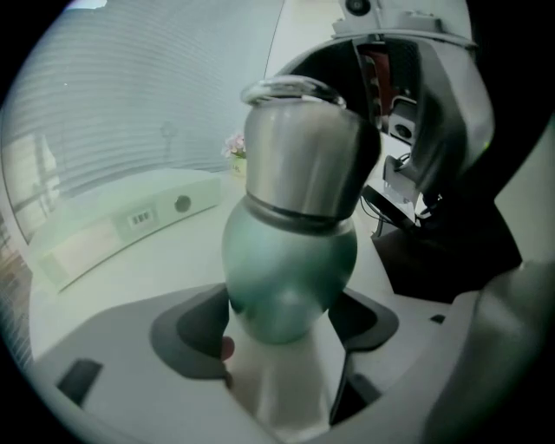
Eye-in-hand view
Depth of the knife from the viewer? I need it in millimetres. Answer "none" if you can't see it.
none
Point to the travel cup. Answer "none" if you can't see it.
(290, 270)
